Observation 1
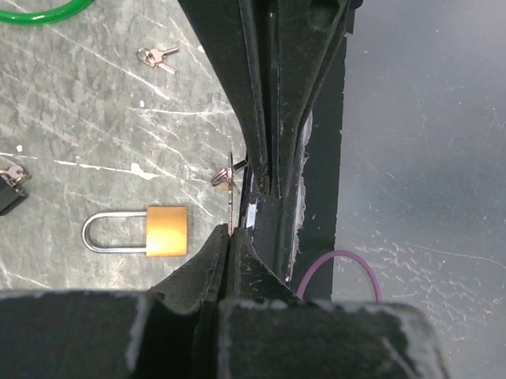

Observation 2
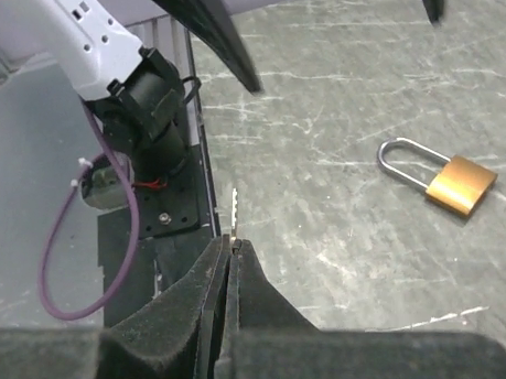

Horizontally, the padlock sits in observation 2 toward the right.
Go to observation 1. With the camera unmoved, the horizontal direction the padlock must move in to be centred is right.
